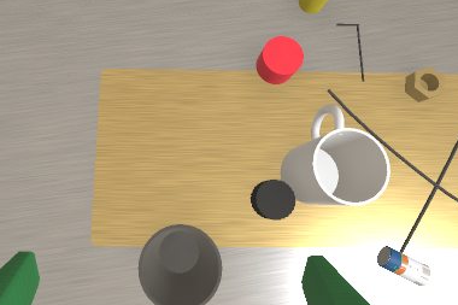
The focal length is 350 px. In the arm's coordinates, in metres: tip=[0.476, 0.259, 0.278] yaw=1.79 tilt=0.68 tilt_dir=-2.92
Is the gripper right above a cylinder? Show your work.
Cylinder: pixel (280, 59)
Going straight down, the gripper lands at: (174, 226)
Error right in the image ≈ 0.130 m
Error up in the image ≈ 0.200 m
Image right, in the arm's axes = (cos(yaw), sin(yaw)) = (cos(1.79), sin(1.79)) = (-0.217, 0.976)
Image up, in the arm's axes = (-sin(yaw), cos(yaw)) = (-0.976, -0.217)
Move = error right · image right + error up · image up = 0.130 · (-0.217, 0.976) + 0.200 · (-0.976, -0.217) = (-0.223, 0.083) m
Goal = tip + move = (0.476, 0.259) + (-0.223, 0.083) = (0.253, 0.342) m
Length of the move = √((-0.223)² + 0.083²) = 0.238 m
Lined up (within 0.02 m)? 0.238 ≥ 0.02, so no
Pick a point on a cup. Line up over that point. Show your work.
Cup: pixel (180, 269)
Going straight down, the gripper lands at: (174, 226)
Error right in the image ≈ 0.008 m
Error up in the image ≈ -0.057 m
Image right, in the arm's axes = (cos(yaw), sin(yaw)) = (cos(1.79), sin(1.79)) = (-0.217, 0.976)
Image up, in the arm's axes = (-sin(yaw), cos(yaw)) = (-0.976, -0.217)
Move = error right · image right + error up · image up = 0.008 · (-0.217, 0.976) + (-0.057) · (-0.976, -0.217) = (0.054, 0.020) m
Goal = tip + move = (0.476, 0.259) + (0.054, 0.020) = (0.530, 0.279) m
Length of the move = √(0.054² + 0.020²) = 0.058 m
Already lined up (within 0.02 m)? 0.058 ≥ 0.02, so no
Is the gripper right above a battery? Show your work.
Battery: pixel (404, 265)
Going straight down, the gripper lands at: (174, 226)
Error right in the image ≈ 0.267 m
Error up in the image ≈ -0.046 m
Image right, in the arm's axes = (cos(yaw), sin(yaw)) = (cos(1.79), sin(1.79)) = (-0.217, 0.976)
Image up, in the arm's axes = (-sin(yaw), cos(yaw)) = (-0.976, -0.217)
Move = error right · image right + error up · image up = 0.267 · (-0.217, 0.976) + (-0.046) · (-0.976, -0.217) = (-0.013, 0.271) m
Goal = tip + move = (0.476, 0.259) + (-0.013, 0.271) = (0.463, 0.530) m
Length of the move = √((-0.013)² + 0.271²) = 0.271 m
Lined up (within 0.02 m)? 0.271 ≥ 0.02, so no
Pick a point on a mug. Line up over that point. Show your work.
Mug: pixel (338, 165)
Going straight down, the gripper lands at: (174, 226)
Error right in the image ≈ 0.207 m
Error up in the image ≈ 0.071 m
Image right, in the arm's axes = (cos(yaw), sin(yaw)) = (cos(1.79), sin(1.79)) = (-0.217, 0.976)
Image up, in the arm's axes = (-sin(yaw), cos(yaw)) = (-0.976, -0.217)
Move = error right · image right + error up · image up = 0.207 · (-0.217, 0.976) + 0.071 · (-0.976, -0.217) = (-0.114, 0.187) m
Goal = tip + move = (0.476, 0.259) + (-0.114, 0.187) = (0.362, 0.446) m
Length of the move = √((-0.114)² + 0.187²) = 0.219 m
Already lined up (within 0.02 m)? 0.219 ≥ 0.02, so no
